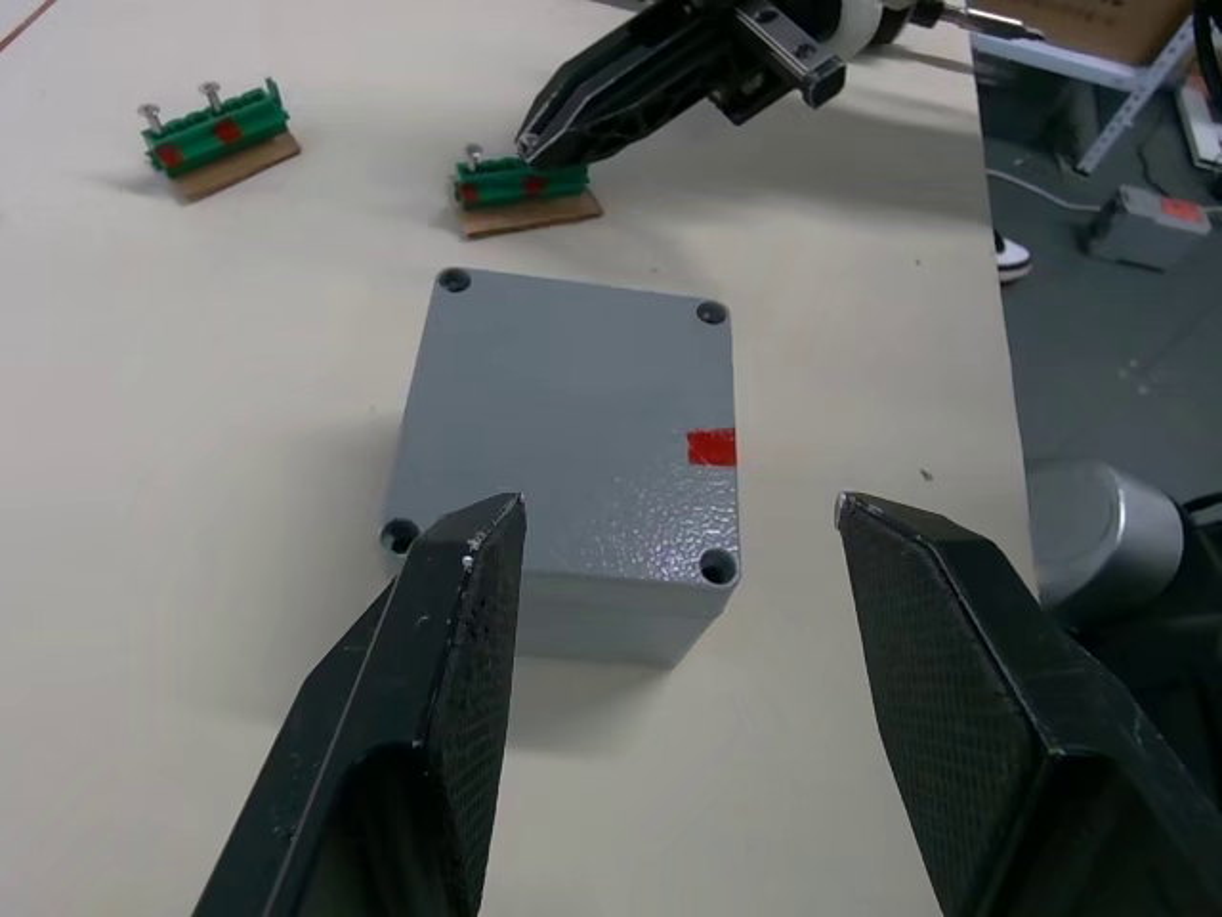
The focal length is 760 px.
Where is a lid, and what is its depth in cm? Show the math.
Location: (554, 394)
Endpoints: (406, 413), (735, 453)
Span in pixels = √((735 - 406)² + (453 - 413)²) = 331 px
True span ≈ 7.1 cm
Distance = focal length · true span / span in pixels = 760 · 7.1 / 331 = 16.3 cm
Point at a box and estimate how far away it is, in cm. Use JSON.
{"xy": [573, 449], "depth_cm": 16.0}
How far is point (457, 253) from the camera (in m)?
0.262
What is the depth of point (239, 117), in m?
0.249
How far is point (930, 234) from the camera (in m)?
0.299
